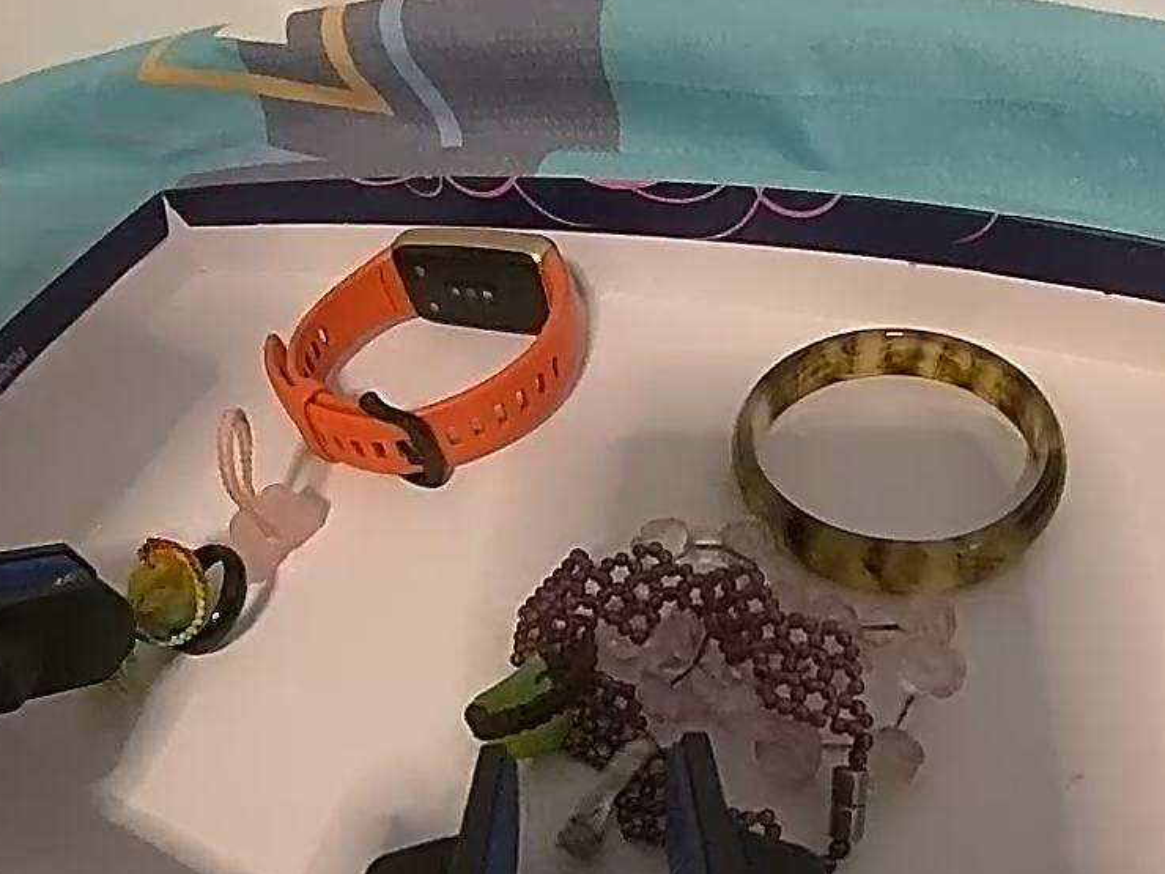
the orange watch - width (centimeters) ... 6.6
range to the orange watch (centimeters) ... 21.2
